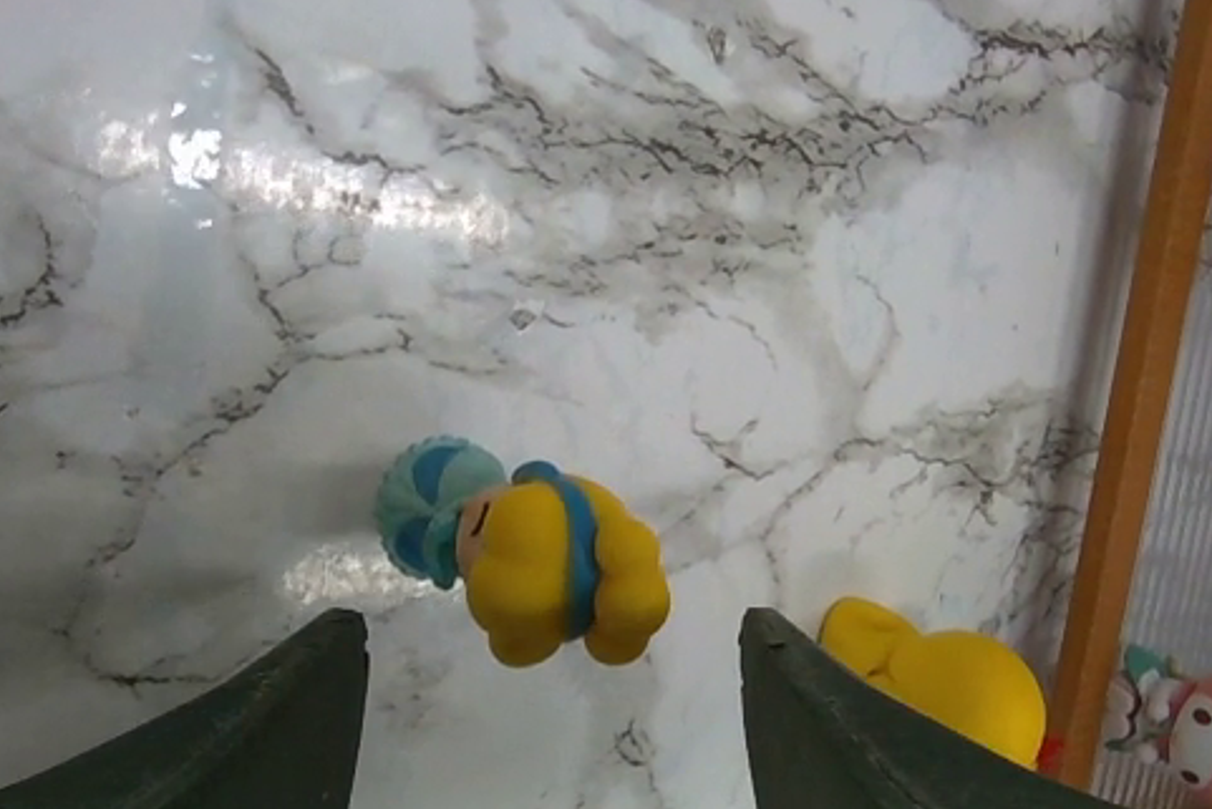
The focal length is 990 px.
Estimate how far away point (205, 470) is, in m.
0.157
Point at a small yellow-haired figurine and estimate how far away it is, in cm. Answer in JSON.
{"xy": [560, 565], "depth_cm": 14.4}
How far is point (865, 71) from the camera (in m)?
0.224
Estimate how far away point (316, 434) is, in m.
0.167
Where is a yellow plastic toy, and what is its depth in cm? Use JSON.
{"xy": [963, 679], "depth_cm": 22.9}
